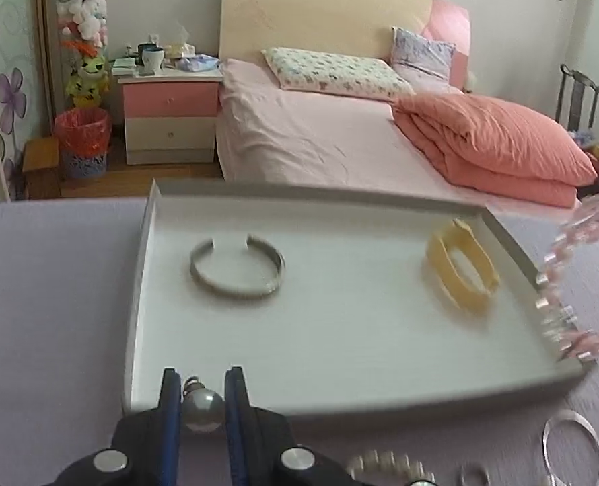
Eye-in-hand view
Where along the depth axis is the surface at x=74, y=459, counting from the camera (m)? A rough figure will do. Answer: 0.16 meters.
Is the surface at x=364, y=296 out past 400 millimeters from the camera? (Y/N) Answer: N.
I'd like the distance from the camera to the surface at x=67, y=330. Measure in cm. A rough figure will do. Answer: 22 centimeters.
